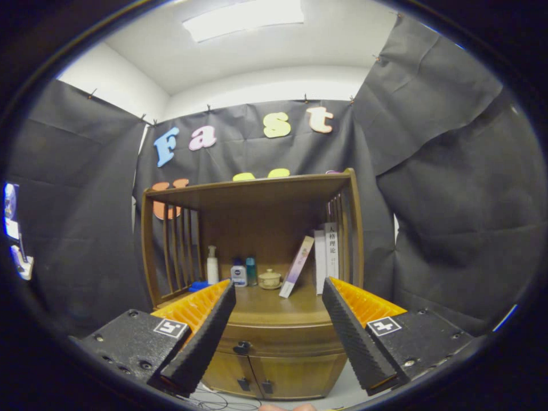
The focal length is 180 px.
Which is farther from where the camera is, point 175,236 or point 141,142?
point 141,142

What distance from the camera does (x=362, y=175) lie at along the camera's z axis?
100.6cm

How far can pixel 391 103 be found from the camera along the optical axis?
27.60 inches

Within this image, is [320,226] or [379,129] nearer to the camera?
[320,226]

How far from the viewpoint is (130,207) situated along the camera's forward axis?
1036mm

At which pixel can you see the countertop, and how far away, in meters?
(280, 305), 0.459 meters

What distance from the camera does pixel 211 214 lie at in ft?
2.489

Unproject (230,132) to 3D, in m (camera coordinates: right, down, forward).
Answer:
(-0.326, -0.625, 1.252)

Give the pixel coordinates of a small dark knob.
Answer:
(242,346)

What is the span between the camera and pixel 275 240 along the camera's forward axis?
0.706 m

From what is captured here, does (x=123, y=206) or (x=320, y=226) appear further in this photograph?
(x=123, y=206)

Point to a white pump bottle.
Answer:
(212, 265)

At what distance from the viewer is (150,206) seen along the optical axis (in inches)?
17.82

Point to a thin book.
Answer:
(297, 267)

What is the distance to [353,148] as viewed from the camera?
3.533ft

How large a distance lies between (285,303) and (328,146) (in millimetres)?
1074

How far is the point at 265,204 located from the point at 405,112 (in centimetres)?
86.7

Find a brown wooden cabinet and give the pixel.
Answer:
(274,377)

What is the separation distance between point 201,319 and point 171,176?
4.442 feet

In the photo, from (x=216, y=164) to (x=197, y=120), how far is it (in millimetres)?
597

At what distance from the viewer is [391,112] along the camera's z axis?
731mm

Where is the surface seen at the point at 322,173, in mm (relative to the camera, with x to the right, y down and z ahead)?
(299, -229, 1091)

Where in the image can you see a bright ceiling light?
(243, 18)
